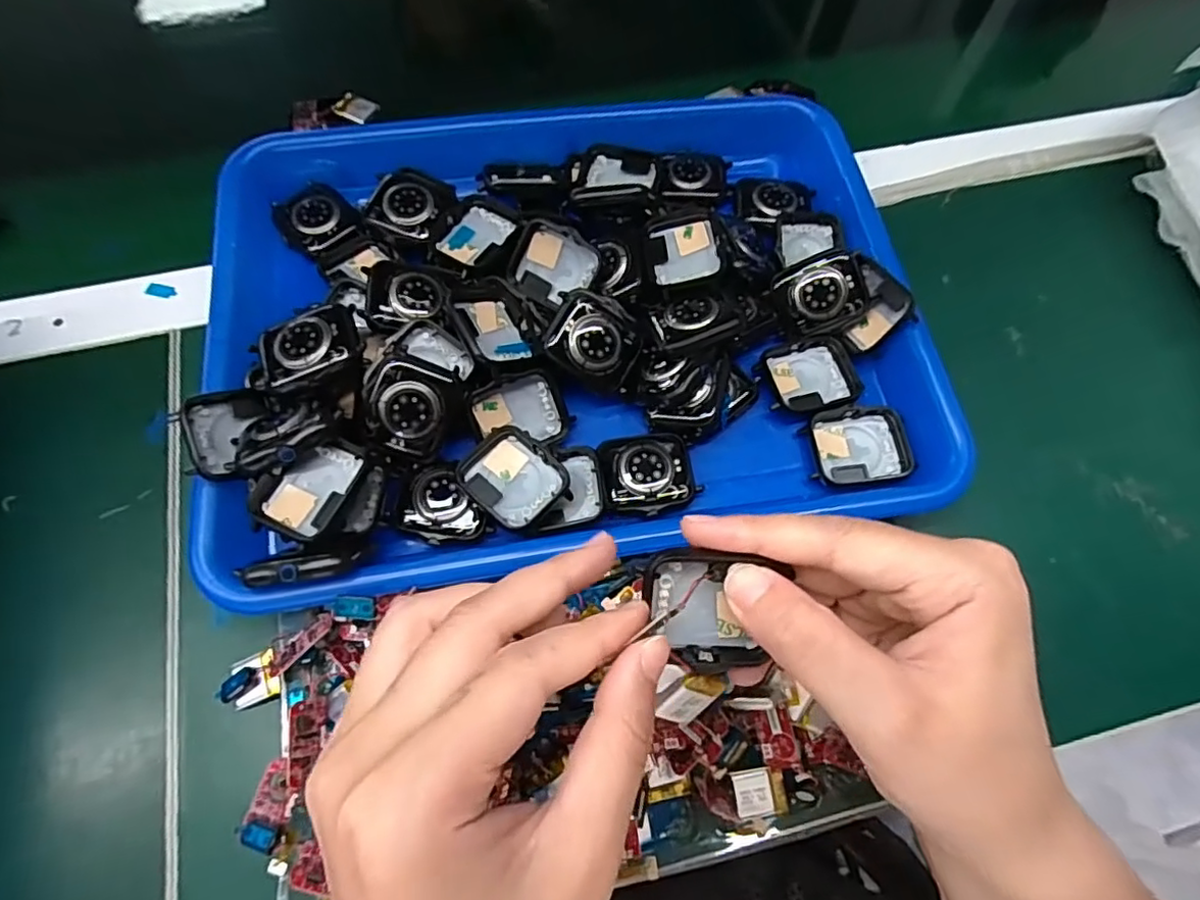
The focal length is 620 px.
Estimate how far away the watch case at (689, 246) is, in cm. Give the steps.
Opposite edges: (643, 250), (724, 250)
Real span ≈ 3.9 cm
Span in pixels = 724 − 643 = 81 px
Distance from the camera = focal length × real span / span in pixels = 620 × 3.9 / 81 = 29.9 cm
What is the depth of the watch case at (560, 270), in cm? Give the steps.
Opposite edges: (571, 227), (538, 307)
Real span ≈ 4.2 cm
Span in pixels = √((571 − 538)² + (307 − 227)²) = 87 px
Distance from the camera = focal length × real span / span in pixels = 620 × 4.2 / 87 = 29.9 cm
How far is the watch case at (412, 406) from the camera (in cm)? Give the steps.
Opposite edges: (362, 381), (453, 423)
Real span ≈ 4.2 cm
Span in pixels = √((453 − 362)² + (423 − 381)²) = 100 px
Distance from the camera = focal length × real span / span in pixels = 620 × 4.2 / 100 = 26.0 cm
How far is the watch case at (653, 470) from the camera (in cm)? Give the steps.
Opposite edges: (601, 474), (693, 474)
Real span ≈ 4.1 cm
Span in pixels = 693 − 601 = 92 px
Distance from the camera = focal length × real span / span in pixels = 620 × 4.1 / 92 = 27.6 cm
